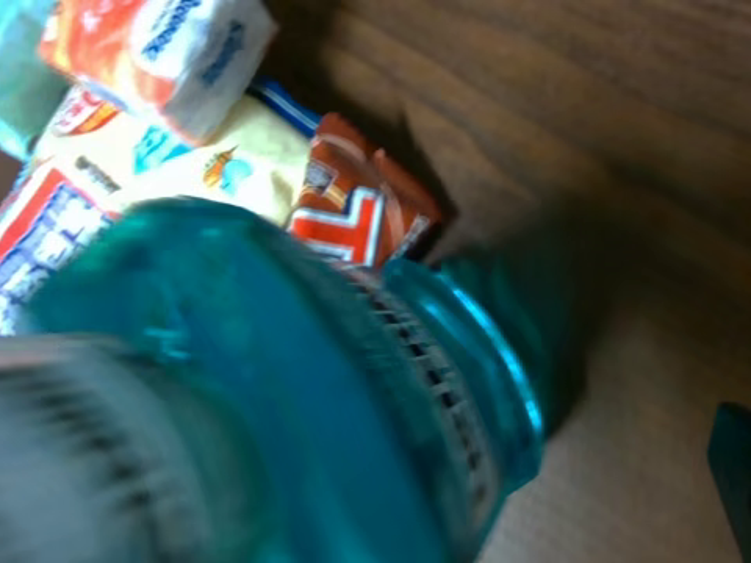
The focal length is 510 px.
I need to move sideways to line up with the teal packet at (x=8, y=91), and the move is 0.176 metres to the left.
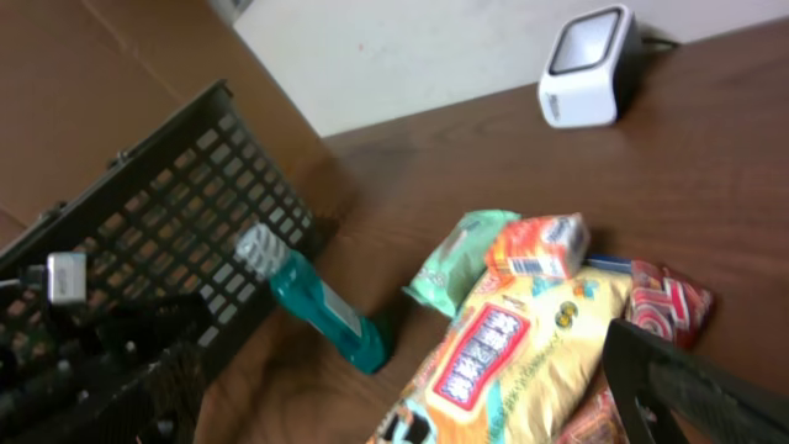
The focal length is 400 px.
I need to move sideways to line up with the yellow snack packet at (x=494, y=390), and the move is 0.066 metres to the right.
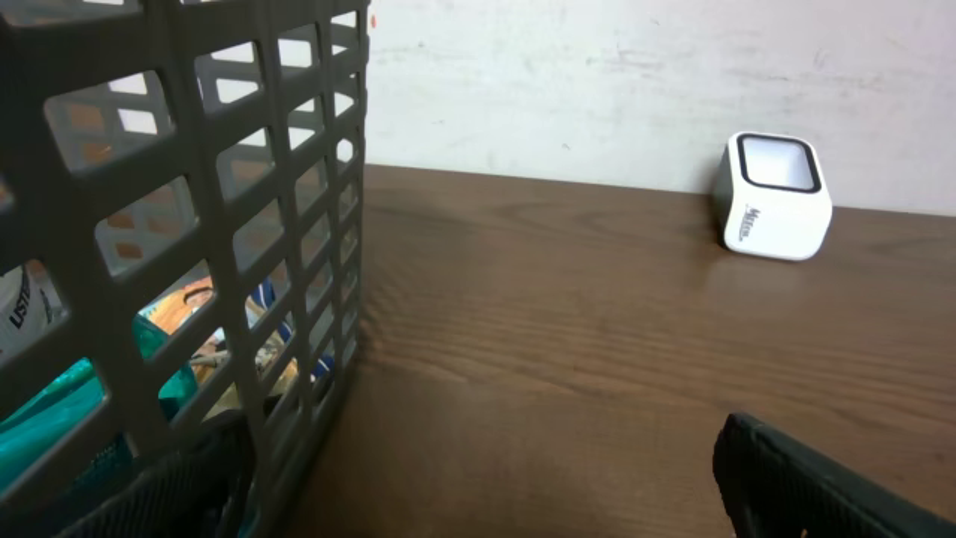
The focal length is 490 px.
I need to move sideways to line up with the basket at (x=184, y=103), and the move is 0.062 metres to the left.
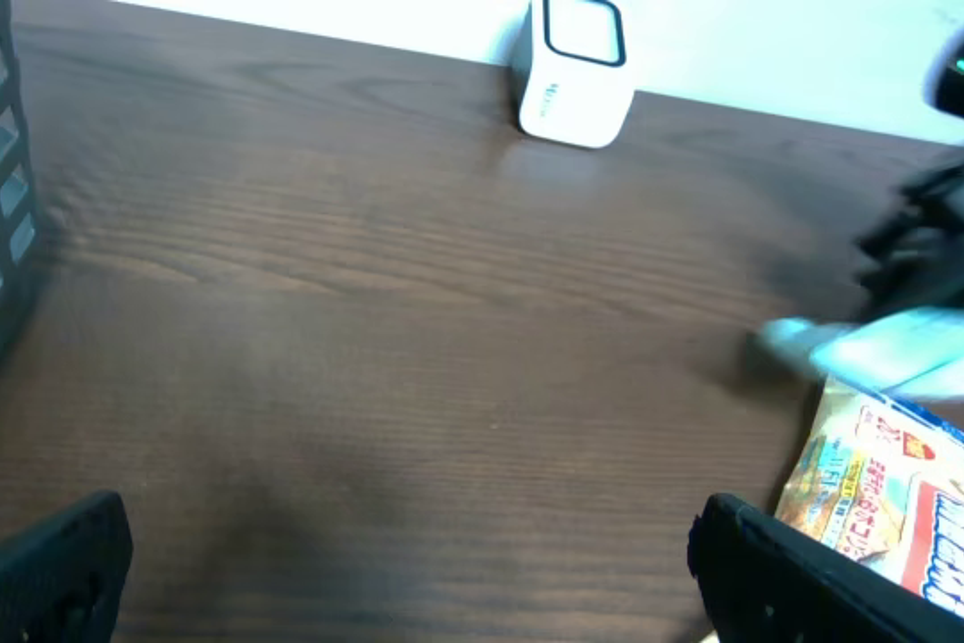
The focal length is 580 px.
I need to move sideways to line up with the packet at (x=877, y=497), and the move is 0.211 metres to the right.
